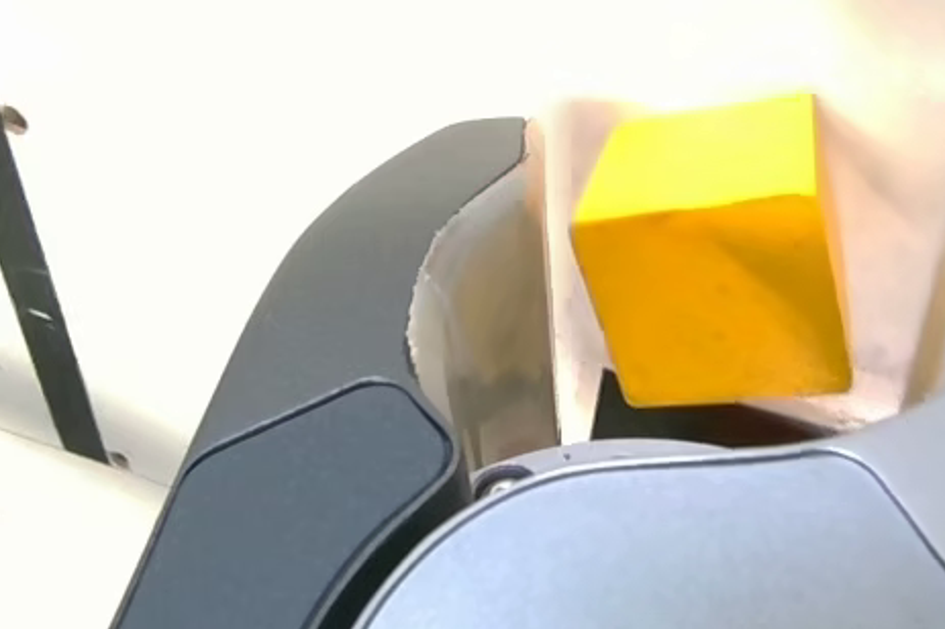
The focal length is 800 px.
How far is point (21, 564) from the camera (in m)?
0.353
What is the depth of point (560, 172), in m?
0.175
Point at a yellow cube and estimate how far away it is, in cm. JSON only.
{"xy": [717, 246], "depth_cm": 12.0}
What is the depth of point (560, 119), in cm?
16.8
